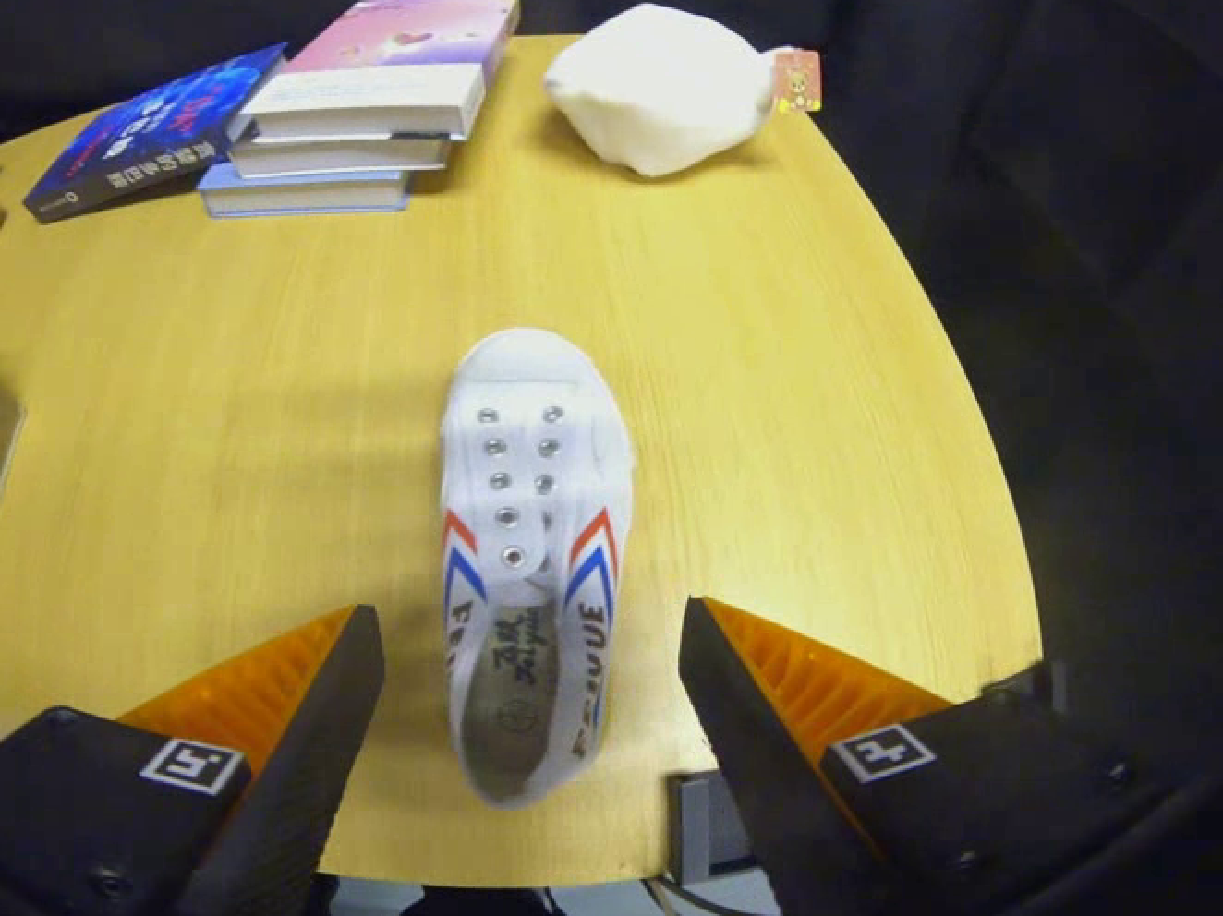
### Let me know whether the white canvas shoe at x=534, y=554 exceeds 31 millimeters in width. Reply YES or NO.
YES

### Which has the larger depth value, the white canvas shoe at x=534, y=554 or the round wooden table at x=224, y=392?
round wooden table

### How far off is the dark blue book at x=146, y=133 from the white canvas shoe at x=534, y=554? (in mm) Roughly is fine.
503

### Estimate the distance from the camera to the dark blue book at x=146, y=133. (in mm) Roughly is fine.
412

